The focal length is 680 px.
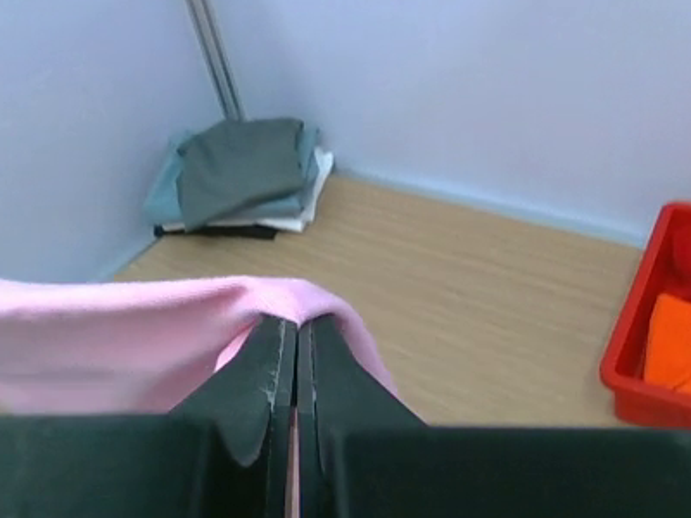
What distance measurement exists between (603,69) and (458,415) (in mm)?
431

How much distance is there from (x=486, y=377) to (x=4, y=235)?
696mm

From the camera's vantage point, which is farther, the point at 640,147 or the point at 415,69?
the point at 415,69

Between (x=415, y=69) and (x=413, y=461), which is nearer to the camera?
(x=413, y=461)

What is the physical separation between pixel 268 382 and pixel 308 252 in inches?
34.05

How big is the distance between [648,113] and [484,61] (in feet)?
0.685

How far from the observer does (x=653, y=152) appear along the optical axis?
32.50 inches

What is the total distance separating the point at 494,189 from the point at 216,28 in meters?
0.542

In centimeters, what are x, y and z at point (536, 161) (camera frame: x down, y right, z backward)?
(-13.4, 26.0, -93.2)

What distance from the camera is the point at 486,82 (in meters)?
0.894

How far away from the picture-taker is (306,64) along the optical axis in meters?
1.067

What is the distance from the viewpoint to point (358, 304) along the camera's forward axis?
86.3cm

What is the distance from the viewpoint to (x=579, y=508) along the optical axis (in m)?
0.033

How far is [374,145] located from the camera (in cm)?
109.9

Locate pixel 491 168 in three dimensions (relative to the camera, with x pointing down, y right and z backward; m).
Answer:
(-0.132, 0.211, -0.988)

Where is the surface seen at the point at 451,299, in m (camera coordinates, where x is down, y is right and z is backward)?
(0.049, 0.129, -0.841)

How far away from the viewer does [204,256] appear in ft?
3.281

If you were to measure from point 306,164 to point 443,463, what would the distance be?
1012 mm

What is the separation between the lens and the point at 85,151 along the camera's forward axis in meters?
1.020

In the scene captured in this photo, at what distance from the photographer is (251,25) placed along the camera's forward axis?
1.082 m

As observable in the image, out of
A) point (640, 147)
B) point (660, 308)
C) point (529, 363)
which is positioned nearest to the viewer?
point (660, 308)

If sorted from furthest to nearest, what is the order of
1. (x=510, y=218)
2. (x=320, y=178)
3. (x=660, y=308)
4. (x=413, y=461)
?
(x=320, y=178)
(x=510, y=218)
(x=660, y=308)
(x=413, y=461)

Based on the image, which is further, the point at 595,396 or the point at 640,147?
the point at 640,147
